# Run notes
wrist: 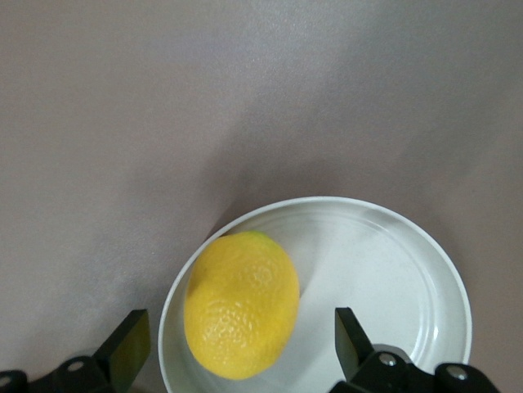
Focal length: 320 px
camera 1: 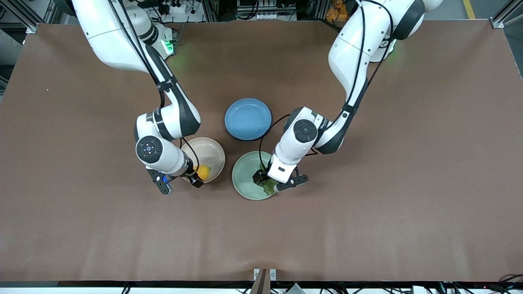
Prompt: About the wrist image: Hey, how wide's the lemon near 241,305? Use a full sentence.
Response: The width of the lemon near 241,305 is 2.5 in.

